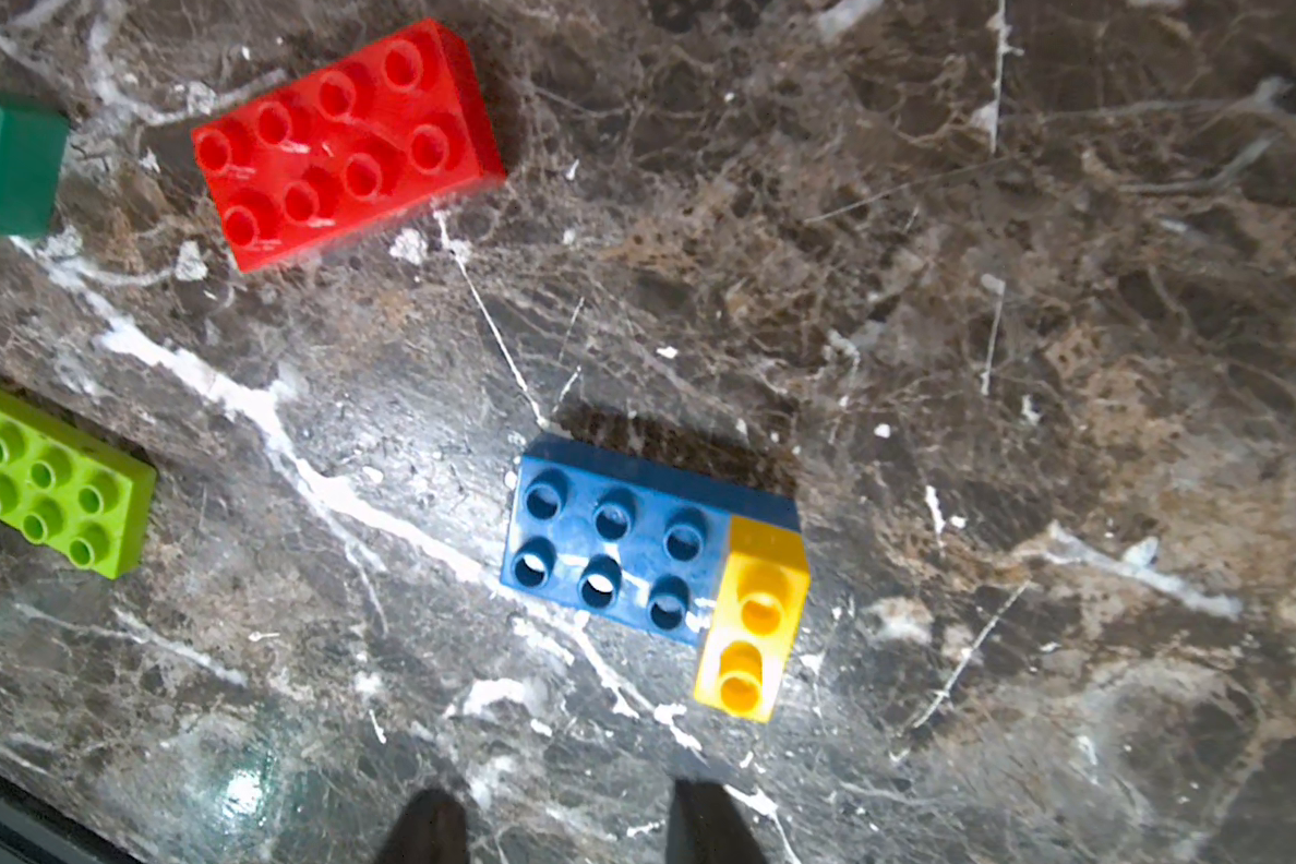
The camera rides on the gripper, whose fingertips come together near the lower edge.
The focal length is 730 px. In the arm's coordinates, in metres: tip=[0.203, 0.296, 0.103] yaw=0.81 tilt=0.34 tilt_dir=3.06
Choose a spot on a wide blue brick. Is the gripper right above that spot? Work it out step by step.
Wide blue brick: pixel (618, 538)
Where the gripper would land: (644, 577)
Error right in the image ≈ -0.006 m
Error up in the image ≈ 0.009 m
Image right, in the arm's axes = (cos(yaw), sin(yaw)) = (cos(0.81), sin(0.81)) = (0.689, 0.724)
Image up, in the arm's axes = (-sin(yaw), cos(yaw)) = (-0.724, 0.689)
Move = error right × image right + error up × image up = -0.006 × (0.689, 0.724) + 0.009 × (-0.724, 0.689) = (-0.011, 0.002) m
New position = tip + move = (0.203, 0.296) + (-0.011, 0.002) = (0.192, 0.298) m
Length of the move = √((-0.011)² + 0.002²) = 0.011 m
Lined up (within 0.02 m)? 0.011 < 0.02, so yes
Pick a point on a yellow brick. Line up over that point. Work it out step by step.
Yellow brick: pixel (763, 588)
Where the gripper would land: (644, 577)
Error right in the image ≈ 0.024 m
Error up in the image ≈ 0.009 m
Image right, in the arm's axes = (cos(yaw), sin(yaw)) = (cos(0.81), sin(0.81)) = (0.689, 0.724)
Image up, in the arm's axes = (-sin(yaw), cos(yaw)) = (-0.724, 0.689)
Move = error right × image right + error up × image up = 0.024 × (0.689, 0.724) + 0.009 × (-0.724, 0.689) = (0.010, 0.024) m
New position = tip + move = (0.203, 0.296) + (0.010, 0.024) = (0.213, 0.320) m
Length of the move = √(0.010² + 0.024²) = 0.026 m
Lined up before moving (within 0.02 m)? 0.026 ≥ 0.02, so no
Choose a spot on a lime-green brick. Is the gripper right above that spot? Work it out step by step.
Lime-green brick: pixel (43, 479)
Where the gripper would land: (644, 577)
Error right in the image ≈ -0.172 m
Error up in the image ≈ 0.006 m
Image right, in the arm's axes = (cos(yaw), sin(yaw)) = (cos(0.81), sin(0.81)) = (0.689, 0.724)
Image up, in the arm's axes = (-sin(yaw), cos(yaw)) = (-0.724, 0.689)
Move = error right × image right + error up × image up = -0.172 × (0.689, 0.724) + 0.006 × (-0.724, 0.689) = (-0.123, -0.120) m
New position = tip + move = (0.203, 0.296) + (-0.123, -0.120) = (0.080, 0.176) m
Length of the move = √((-0.123)² + (-0.120)²) = 0.172 m
Lined up (within 0.02 m)? 0.172 ≥ 0.02, so no
